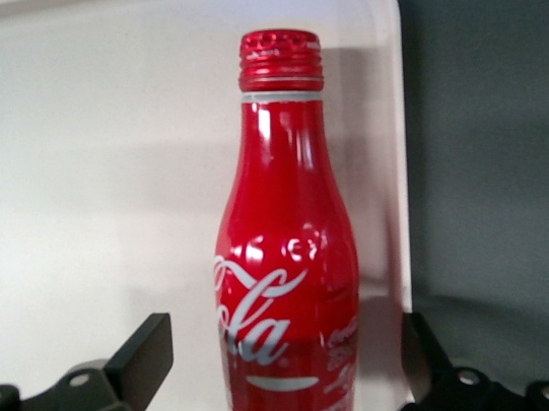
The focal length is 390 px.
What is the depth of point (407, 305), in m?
0.164
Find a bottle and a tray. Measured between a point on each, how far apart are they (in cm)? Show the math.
Bottle: pixel (285, 261), depth ~ 12.9 cm
Tray: pixel (110, 93), depth ~ 19.0 cm
Offset in the image plane ~ 11.3 cm
Depth offset = 19.0 - 12.9 = 6.1 cm
Straight-line distance = sqrt(offset in the image plane**2 + depth offset**2) = sqrt(11.3**2 + 6.1**2) = 12.8 cm
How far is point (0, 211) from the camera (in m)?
0.219
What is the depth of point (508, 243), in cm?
15.5
